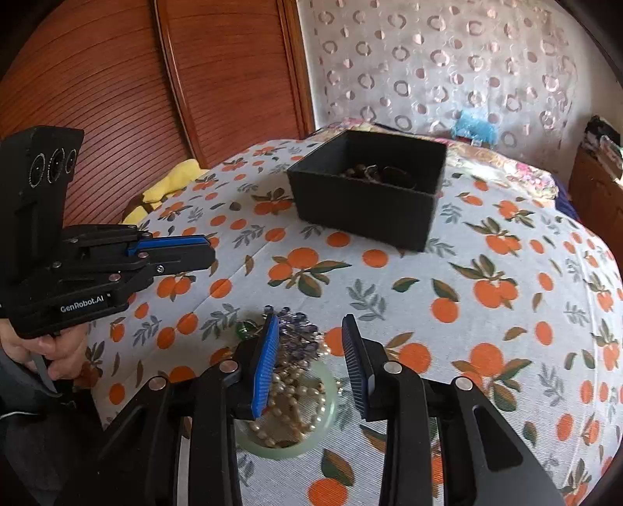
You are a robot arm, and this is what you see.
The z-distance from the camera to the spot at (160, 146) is 27.2 inches.
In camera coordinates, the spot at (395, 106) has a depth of 64.2 inches.
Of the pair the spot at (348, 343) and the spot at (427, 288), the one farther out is the spot at (427, 288).
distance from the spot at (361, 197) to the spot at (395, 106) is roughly 80.8 inches
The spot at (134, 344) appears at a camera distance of 6.4 inches.
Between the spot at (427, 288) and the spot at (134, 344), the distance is 9.8 inches.
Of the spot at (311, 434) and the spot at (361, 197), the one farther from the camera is the spot at (361, 197).
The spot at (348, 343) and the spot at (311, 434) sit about 2.1 inches from each other.
